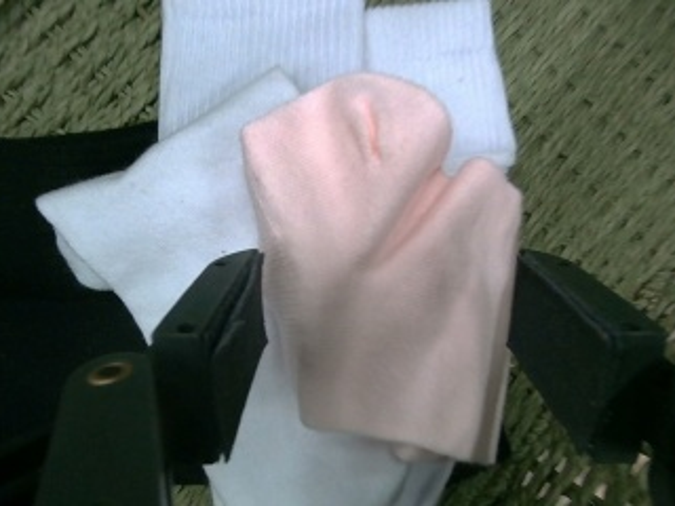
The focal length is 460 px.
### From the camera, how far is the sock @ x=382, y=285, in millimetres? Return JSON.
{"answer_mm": 115}

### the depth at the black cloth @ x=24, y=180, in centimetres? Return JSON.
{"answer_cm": 14.5}

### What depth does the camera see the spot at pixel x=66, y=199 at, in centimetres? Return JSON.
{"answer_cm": 13.2}

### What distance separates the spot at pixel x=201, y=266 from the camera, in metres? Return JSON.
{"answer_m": 0.136}

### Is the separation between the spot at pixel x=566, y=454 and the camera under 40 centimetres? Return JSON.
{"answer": true}

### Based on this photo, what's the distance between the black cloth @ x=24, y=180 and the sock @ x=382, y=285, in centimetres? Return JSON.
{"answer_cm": 11.9}

